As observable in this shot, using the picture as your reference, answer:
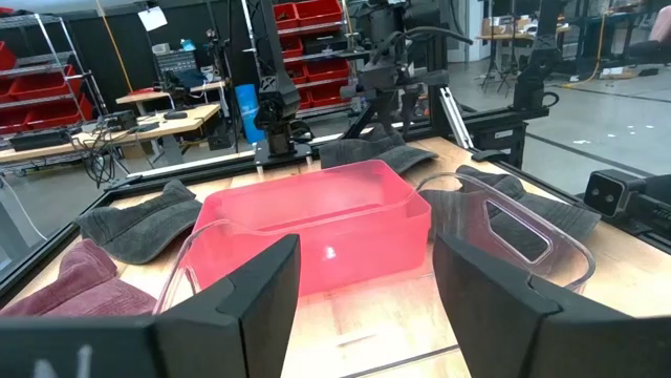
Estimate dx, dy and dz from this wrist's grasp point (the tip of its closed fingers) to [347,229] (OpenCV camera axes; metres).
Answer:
(-0.001, 0.018, 0.231)

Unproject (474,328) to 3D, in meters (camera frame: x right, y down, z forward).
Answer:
(0.032, 0.032, 0.080)

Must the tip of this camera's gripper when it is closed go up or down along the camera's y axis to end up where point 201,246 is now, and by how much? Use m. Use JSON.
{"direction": "down", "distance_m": 0.040}

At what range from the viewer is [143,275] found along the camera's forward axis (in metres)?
0.445

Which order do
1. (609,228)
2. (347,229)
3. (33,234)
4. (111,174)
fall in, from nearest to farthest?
(347,229)
(609,228)
(111,174)
(33,234)

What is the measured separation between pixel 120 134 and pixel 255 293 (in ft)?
7.088

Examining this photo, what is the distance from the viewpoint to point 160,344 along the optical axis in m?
0.038

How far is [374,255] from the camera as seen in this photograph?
0.363 metres

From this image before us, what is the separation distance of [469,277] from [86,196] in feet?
11.867

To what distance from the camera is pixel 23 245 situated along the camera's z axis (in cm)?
230.9

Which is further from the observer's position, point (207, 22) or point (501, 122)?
point (207, 22)

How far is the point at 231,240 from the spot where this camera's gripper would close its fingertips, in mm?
294

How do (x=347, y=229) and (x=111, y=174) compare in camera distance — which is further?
(x=111, y=174)

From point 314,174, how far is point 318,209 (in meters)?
0.053

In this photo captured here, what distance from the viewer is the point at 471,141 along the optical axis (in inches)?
27.96

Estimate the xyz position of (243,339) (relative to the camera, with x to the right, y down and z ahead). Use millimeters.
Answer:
(-17, 26, 61)

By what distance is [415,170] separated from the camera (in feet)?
2.076

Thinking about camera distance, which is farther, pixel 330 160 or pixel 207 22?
pixel 207 22

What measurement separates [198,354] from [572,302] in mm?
64

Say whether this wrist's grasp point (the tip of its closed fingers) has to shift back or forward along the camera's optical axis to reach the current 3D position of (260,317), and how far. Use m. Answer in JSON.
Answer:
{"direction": "back", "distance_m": 0.041}

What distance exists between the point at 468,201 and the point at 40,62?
4.477 m

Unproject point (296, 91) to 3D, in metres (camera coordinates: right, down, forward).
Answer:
(-0.088, -0.209, 0.708)

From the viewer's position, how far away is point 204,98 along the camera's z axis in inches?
128.98

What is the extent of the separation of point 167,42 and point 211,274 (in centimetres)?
383.1

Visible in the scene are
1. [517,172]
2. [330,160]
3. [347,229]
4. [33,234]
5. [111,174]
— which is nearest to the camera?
[347,229]

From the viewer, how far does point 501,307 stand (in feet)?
0.224

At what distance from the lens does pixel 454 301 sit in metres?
0.090
